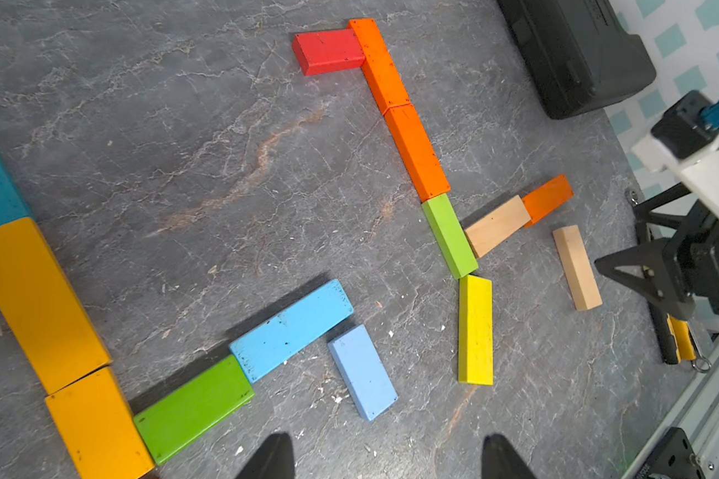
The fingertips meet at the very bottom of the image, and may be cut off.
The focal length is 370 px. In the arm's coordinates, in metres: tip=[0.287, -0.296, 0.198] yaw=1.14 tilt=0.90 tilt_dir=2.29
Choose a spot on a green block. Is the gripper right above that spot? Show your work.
Green block: pixel (219, 390)
Where the gripper would land: (260, 410)
Gap right in the picture: about -0.029 m
Gap up in the picture: about 0.012 m
Picture right, in the arm's axes = (cos(yaw), sin(yaw)) = (cos(1.14), sin(1.14)) = (0.418, 0.909)
Picture up, in the arm's axes = (-sin(yaw), cos(yaw)) = (-0.909, 0.418)
Move = gap right * picture right + gap up * picture up = -0.029 * (0.418, 0.909) + 0.012 * (-0.909, 0.418) = (-0.023, -0.021) m
New position = tip + move = (0.287, -0.296) + (-0.023, -0.021) = (0.264, -0.317) m
Distance to move = sqrt((-0.023)^2 + (-0.021)^2) = 0.031 m
Lined up (within 0.02 m)? 0.031 >= 0.02, so no
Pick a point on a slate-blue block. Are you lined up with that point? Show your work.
Slate-blue block: pixel (363, 372)
Where the gripper would land: (260, 410)
Gap right in the picture: about 0.068 m
Gap up in the picture: about 0.022 m
Picture right, in the arm's axes = (cos(yaw), sin(yaw)) = (cos(1.14), sin(1.14)) = (0.418, 0.909)
Picture up, in the arm's axes = (-sin(yaw), cos(yaw)) = (-0.909, 0.418)
Move = gap right * picture right + gap up * picture up = 0.068 * (0.418, 0.909) + 0.022 * (-0.909, 0.418) = (0.008, 0.071) m
New position = tip + move = (0.287, -0.296) + (0.008, 0.071) = (0.295, -0.225) m
Distance to move = sqrt(0.008^2 + 0.071^2) = 0.071 m
Lined up (within 0.02 m)? 0.071 >= 0.02, so no
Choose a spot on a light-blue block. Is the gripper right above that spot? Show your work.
Light-blue block: pixel (263, 349)
Where the gripper would land: (260, 410)
Gap right in the picture: about -0.005 m
Gap up in the picture: about 0.036 m
Picture right, in the arm's axes = (cos(yaw), sin(yaw)) = (cos(1.14), sin(1.14)) = (0.418, 0.909)
Picture up, in the arm's axes = (-sin(yaw), cos(yaw)) = (-0.909, 0.418)
Move = gap right * picture right + gap up * picture up = -0.005 * (0.418, 0.909) + 0.036 * (-0.909, 0.418) = (-0.035, 0.011) m
New position = tip + move = (0.287, -0.296) + (-0.035, 0.011) = (0.252, -0.285) m
Distance to move = sqrt((-0.035)^2 + 0.011^2) = 0.037 m
Lined up (within 0.02 m)? 0.037 >= 0.02, so no
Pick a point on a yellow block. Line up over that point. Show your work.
Yellow block: pixel (12, 254)
Where the gripper would land: (260, 410)
Gap right in the picture: about -0.141 m
Gap up in the picture: about 0.079 m
Picture right, in the arm's axes = (cos(yaw), sin(yaw)) = (cos(1.14), sin(1.14)) = (0.418, 0.909)
Picture up, in the arm's axes = (-sin(yaw), cos(yaw)) = (-0.909, 0.418)
Move = gap right * picture right + gap up * picture up = -0.141 * (0.418, 0.909) + 0.079 * (-0.909, 0.418) = (-0.131, -0.095) m
New position = tip + move = (0.287, -0.296) + (-0.131, -0.095) = (0.156, -0.391) m
Distance to move = sqrt((-0.131)^2 + (-0.095)^2) = 0.162 m
Lined up before the move (within 0.02 m)? 0.162 >= 0.02, so no
